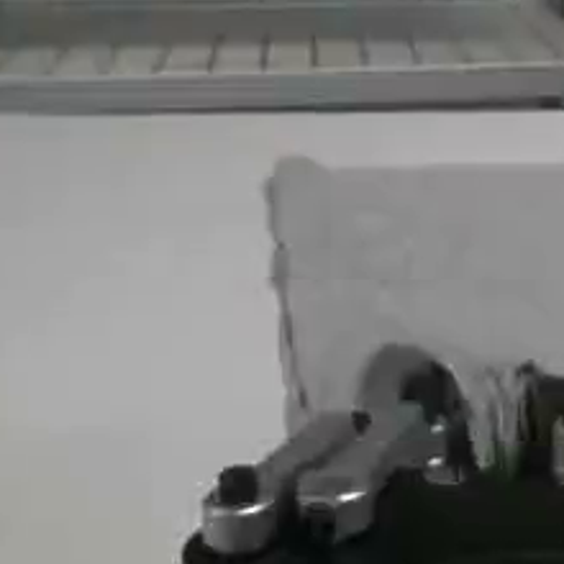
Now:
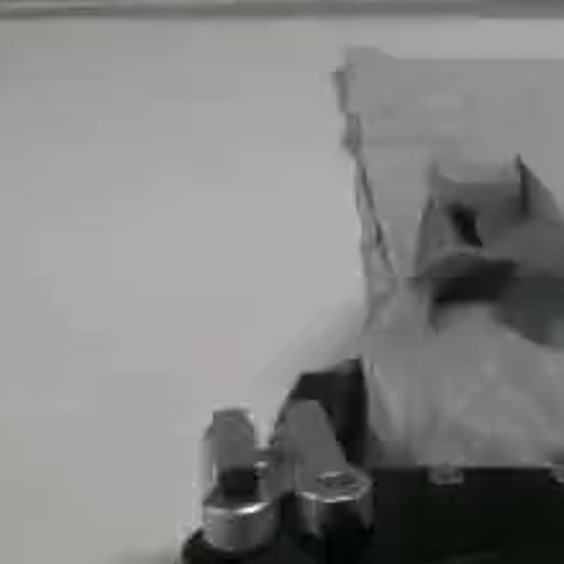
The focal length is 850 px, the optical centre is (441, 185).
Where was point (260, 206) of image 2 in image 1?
[174, 358]
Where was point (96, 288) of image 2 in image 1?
out of view
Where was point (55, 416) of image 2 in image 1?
out of view
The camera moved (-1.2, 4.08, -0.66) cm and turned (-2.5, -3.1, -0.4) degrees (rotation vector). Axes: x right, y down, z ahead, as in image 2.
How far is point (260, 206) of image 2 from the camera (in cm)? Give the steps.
Same point in image 1: (174, 358)
Lens distortion: small
Without the rotation = (174, 358) rotated by (2.5, 3.1, 0.4) degrees = (225, 316)
Parallax in y = 316 - 206 = 110 px
Pixels from centre = 316 - 185 = 131 px
Depth = (focal length * move down - pixels from centre * move ahead) / parallax = (850 * 4.08 - 131 * (-0.66)) / 110 = (3468 - (-86.46)) / 110 = 3554.46 / 110 = 32.3 cm
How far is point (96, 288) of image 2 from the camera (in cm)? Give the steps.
Same point in image 1: out of view, so can't triangulate
Estimated depth ≈ 27.1 cm
